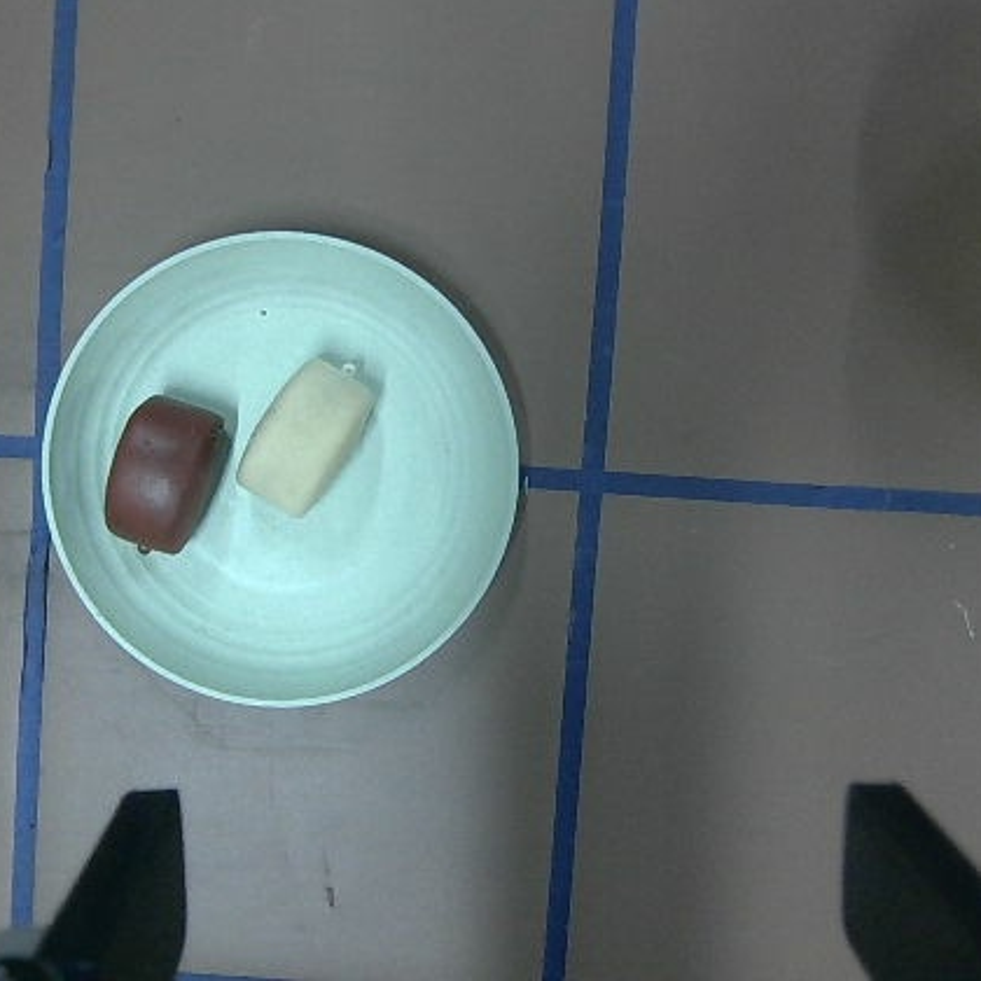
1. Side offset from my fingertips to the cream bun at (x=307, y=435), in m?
Something like 0.060 m left.
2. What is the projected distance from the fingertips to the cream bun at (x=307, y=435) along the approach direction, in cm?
About 29.0 cm, forward only.
